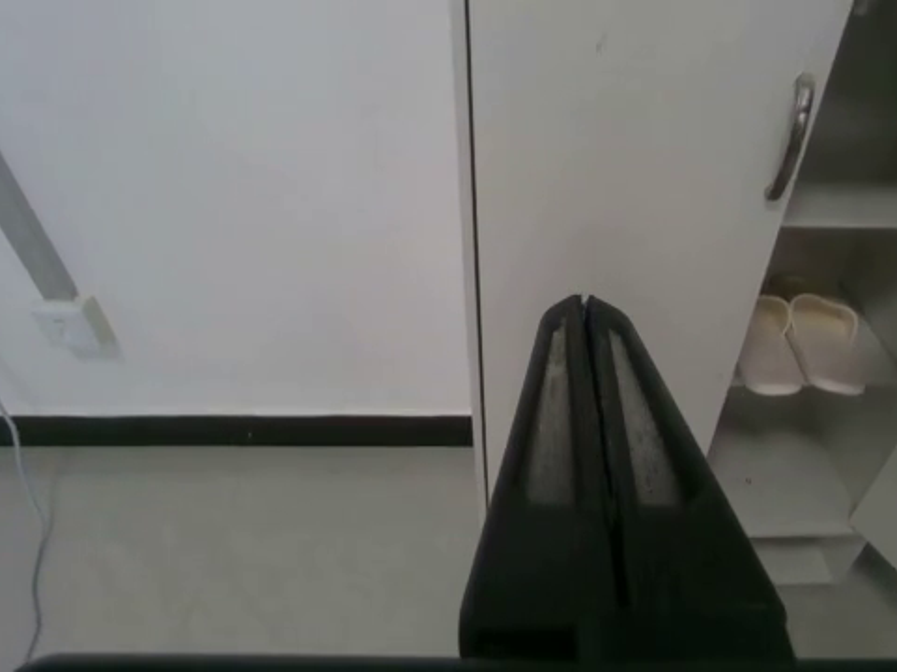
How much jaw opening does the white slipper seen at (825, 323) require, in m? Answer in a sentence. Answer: The physical width of the white slipper seen at (825, 323) comes out to 0.063m.
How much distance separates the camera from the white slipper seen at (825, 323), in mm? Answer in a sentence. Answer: The camera is separated from the white slipper seen at (825, 323) by 627mm.
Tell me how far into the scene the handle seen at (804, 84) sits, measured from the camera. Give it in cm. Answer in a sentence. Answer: Relative to the camera, the handle seen at (804, 84) sits at a depth of 33.9cm.
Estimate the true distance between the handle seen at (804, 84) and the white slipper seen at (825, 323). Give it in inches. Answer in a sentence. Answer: From the handle seen at (804, 84) to the white slipper seen at (825, 323) it is 13.6in.
